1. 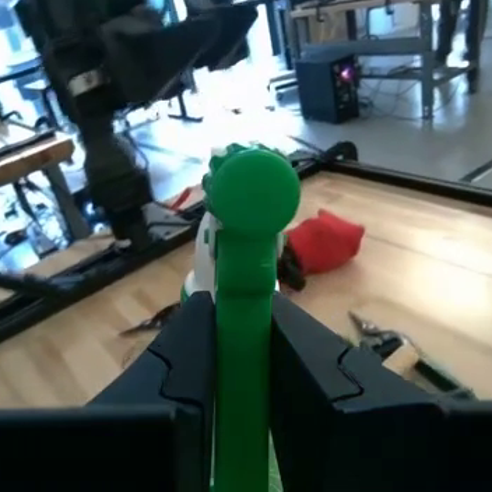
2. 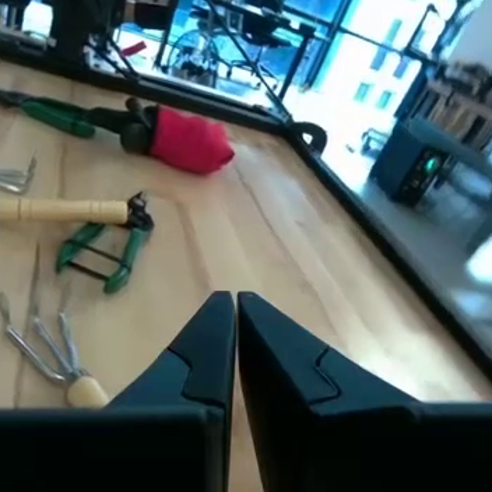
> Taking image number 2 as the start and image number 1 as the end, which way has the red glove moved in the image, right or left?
right
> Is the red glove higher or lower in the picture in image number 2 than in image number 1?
higher
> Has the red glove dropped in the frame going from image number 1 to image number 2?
no
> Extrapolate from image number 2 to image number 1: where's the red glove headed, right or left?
right
